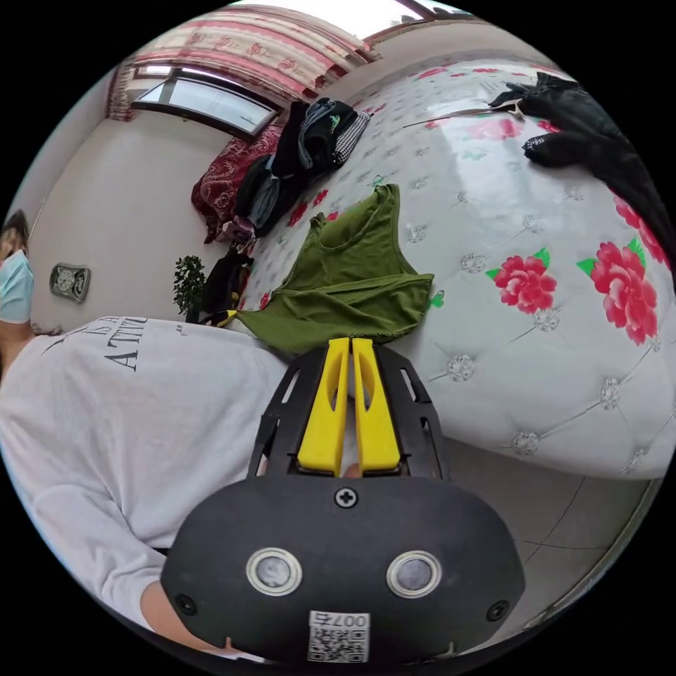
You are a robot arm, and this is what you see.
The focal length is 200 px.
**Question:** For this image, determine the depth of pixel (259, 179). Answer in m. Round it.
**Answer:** Approx. 0.78 m.

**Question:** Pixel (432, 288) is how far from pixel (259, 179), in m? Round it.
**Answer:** Approx. 1.09 m.

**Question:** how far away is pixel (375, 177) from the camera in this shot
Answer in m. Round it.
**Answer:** Approx. 0.46 m.

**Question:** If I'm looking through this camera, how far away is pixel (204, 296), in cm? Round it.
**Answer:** Approx. 111 cm.

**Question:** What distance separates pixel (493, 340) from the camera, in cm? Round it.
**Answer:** Approx. 21 cm.

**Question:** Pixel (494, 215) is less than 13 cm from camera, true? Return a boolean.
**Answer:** False

